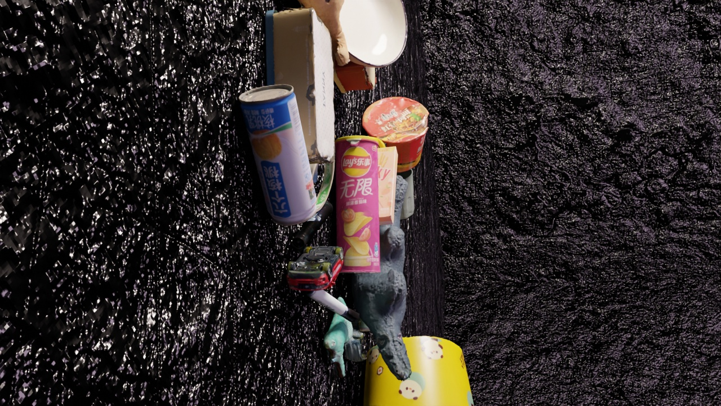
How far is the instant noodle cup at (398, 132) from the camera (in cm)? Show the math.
Edges: (398, 96), (398, 172)
Actual size across the view ≈ 16.0 cm
Size in the image = 172 - 96 = 76 px
Focal length ≈ 520 px
Depth = focal length * actual size / size in the image = 520 * 16.0 / 76 = 109.5 cm
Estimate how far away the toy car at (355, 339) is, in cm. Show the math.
Edges: (359, 320), (357, 362)
Actual size across the view ≈ 6.7 cm
Size in the image = sqrt((359 - 357)^2 + (362 - 320)^2) = 42 px
Depth = focal length * actual size / size in the image = 520 * 6.7 / 42 = 83.0 cm
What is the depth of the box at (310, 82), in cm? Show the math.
Edges: (305, 9), (311, 163)
Actual size across the view ≈ 17.8 cm
Size in the image = sqrt((311 - 305)^2 + (163 - 9)^2) = 154 px
Depth = focal length * actual size / size in the image = 520 * 17.8 / 154 = 60.1 cm
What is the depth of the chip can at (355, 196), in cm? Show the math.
Edges: (358, 136), (357, 273)
Actual size across the view ≈ 21.6 cm
Size in the image = sqrt((358 - 357)^2 + (273 - 136)^2) = 137 px
Depth = focal length * actual size / size in the image = 520 * 21.6 / 137 = 82.0 cm
